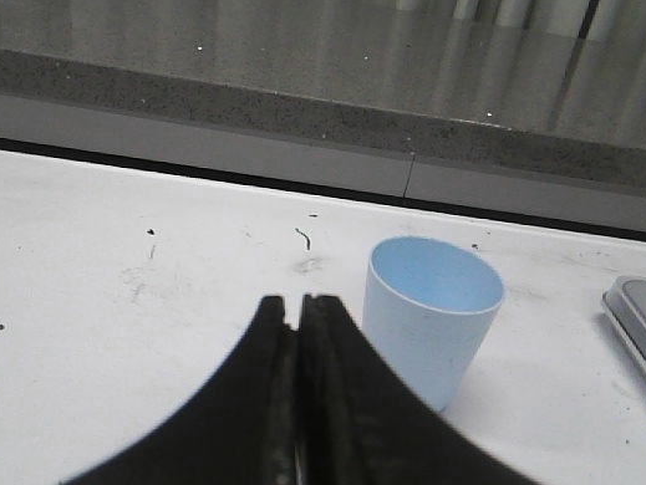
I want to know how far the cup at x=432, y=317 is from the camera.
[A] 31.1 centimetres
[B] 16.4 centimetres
A

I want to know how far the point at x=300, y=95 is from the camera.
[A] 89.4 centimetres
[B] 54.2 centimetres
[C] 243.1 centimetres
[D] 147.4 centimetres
B

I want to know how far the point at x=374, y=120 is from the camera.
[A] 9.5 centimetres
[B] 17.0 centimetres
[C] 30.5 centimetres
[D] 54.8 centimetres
D

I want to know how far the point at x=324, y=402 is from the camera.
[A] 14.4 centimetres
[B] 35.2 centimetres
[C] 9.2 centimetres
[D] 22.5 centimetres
C

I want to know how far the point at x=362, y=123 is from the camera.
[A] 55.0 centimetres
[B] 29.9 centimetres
A

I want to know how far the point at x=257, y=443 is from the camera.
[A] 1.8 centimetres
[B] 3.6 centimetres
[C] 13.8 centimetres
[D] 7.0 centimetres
D

